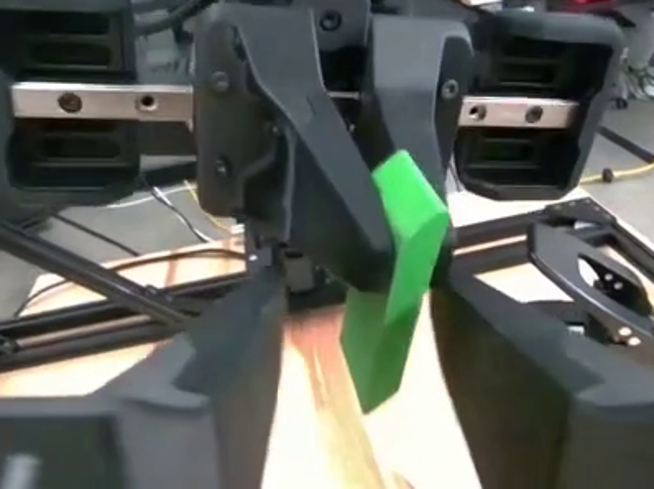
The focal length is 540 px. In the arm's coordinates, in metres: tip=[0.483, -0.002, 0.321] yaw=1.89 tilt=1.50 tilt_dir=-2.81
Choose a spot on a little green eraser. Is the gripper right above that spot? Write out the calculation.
Little green eraser: pixel (416, 269)
Where the gripper would land: (366, 284)
Offset right in the picture ≈ 0.010 m
Offset up in the picture ≈ -0.002 m
Picture right, in the arm's axes = (cos(yaw), sin(yaw)) = (cos(1.89), sin(1.89)) = (-0.314, 0.949)
Picture up, in the arm's axes = (-sin(yaw), cos(yaw)) = (-0.949, -0.314)
Move = offset right × picture right + offset up × picture up = 0.010 × (-0.314, 0.949) + (-0.002) × (-0.949, -0.314) = (-0.001, 0.010) m
Target = tip + move = (0.483, -0.002) + (-0.001, 0.010) = (0.482, 0.008) m
Distance to move = √((-0.001)² + 0.010²) = 0.010 m
Lined up (within 0.02 m)? 0.010 < 0.02, so yes
